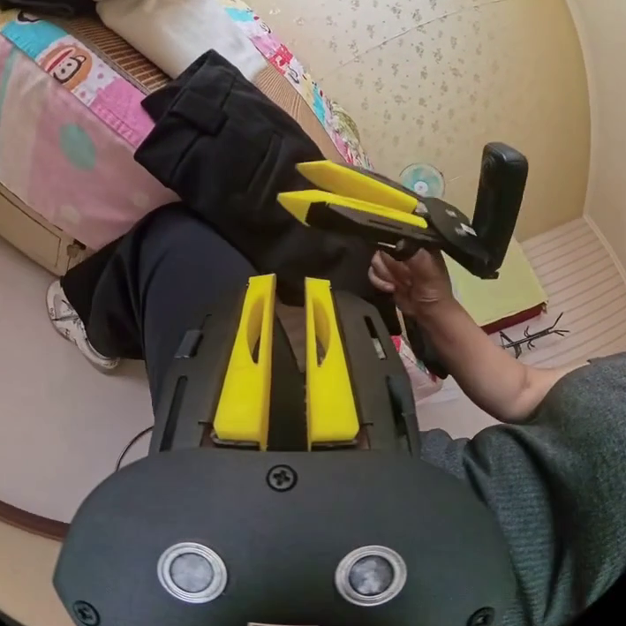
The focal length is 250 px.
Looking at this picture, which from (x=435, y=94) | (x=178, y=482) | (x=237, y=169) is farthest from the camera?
(x=435, y=94)

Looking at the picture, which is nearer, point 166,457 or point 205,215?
point 166,457

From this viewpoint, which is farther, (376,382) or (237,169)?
(237,169)

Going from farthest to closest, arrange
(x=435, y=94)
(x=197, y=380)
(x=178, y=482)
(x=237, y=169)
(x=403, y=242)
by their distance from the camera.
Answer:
(x=435, y=94) > (x=237, y=169) > (x=403, y=242) > (x=197, y=380) > (x=178, y=482)

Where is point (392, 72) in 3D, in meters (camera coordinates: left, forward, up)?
(-0.622, 1.194, 1.678)

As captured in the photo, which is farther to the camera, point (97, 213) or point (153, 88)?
point (97, 213)

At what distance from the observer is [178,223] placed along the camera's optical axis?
244 mm

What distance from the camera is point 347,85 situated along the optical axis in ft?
4.254

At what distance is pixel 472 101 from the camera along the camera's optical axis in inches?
50.74

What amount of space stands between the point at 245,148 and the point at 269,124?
54mm

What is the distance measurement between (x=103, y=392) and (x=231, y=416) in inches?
29.59

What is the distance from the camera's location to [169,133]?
198 millimetres

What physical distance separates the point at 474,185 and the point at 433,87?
1060 mm

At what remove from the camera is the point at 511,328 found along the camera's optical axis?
216.5 cm

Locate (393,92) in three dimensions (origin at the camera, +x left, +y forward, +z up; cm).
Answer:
(-64.1, 132.2, 159.4)

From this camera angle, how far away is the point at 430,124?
151.0 cm

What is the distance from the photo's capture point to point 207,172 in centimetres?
23.5

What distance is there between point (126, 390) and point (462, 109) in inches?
105.36

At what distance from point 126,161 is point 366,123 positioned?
1973 millimetres

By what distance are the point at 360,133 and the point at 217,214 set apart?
6.376 feet

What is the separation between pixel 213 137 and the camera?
22.2cm

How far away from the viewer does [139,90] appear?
0.558 ft

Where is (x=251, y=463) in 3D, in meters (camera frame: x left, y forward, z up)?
(0.014, 0.052, -0.036)
